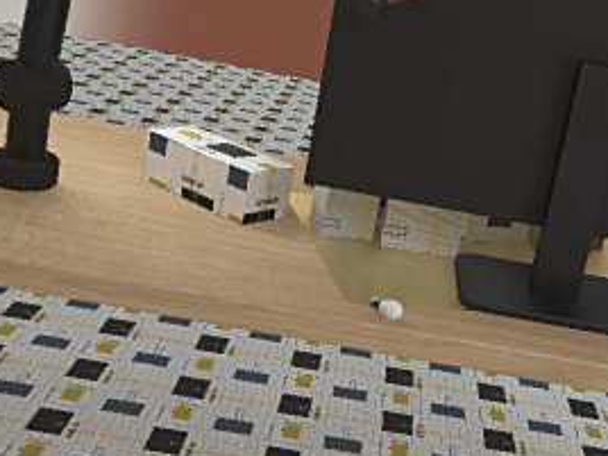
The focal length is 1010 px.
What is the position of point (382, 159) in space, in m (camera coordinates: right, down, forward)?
(0.088, -0.076, 1.130)

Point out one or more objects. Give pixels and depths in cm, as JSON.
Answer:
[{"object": "box", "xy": [218, 173], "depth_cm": 125.2}, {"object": "monitor", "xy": [606, 85], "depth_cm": 105.0}]

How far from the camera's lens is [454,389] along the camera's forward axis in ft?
7.66

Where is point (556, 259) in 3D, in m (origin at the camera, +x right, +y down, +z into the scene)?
(0.282, 0.036, 1.115)

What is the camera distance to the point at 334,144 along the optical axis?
1131mm

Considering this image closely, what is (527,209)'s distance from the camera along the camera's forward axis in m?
1.13

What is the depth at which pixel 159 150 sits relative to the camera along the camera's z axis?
1319 mm

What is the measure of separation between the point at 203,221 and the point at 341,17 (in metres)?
0.31

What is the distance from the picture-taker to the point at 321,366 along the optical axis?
2.35m

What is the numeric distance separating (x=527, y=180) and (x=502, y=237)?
22.5cm

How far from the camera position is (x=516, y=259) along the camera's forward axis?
127.5 centimetres

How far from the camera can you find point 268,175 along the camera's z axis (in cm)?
124.1

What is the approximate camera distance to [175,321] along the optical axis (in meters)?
2.46
